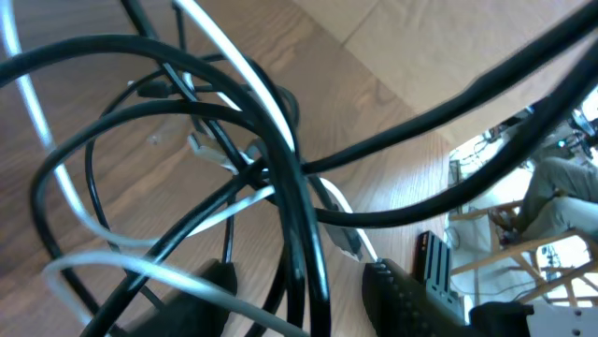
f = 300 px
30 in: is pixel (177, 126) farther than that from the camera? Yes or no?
No
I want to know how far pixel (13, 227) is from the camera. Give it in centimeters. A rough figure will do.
26 cm
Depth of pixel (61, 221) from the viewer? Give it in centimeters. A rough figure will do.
28 cm
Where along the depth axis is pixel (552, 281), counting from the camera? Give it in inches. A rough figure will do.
72 in
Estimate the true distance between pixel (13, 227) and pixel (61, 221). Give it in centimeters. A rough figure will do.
3 cm
